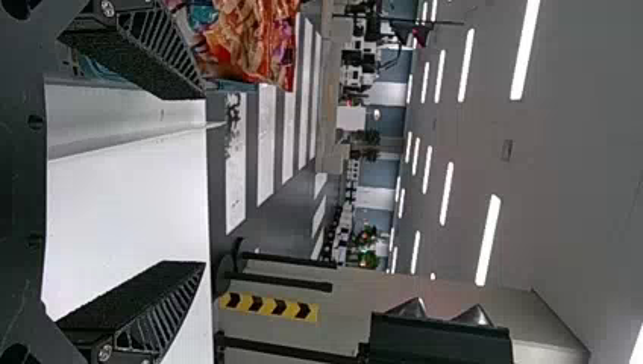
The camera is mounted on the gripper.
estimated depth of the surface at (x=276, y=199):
4.08 meters.
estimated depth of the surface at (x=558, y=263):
2.67 meters.
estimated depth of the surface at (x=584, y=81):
2.58 meters.
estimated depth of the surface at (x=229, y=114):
2.49 meters.
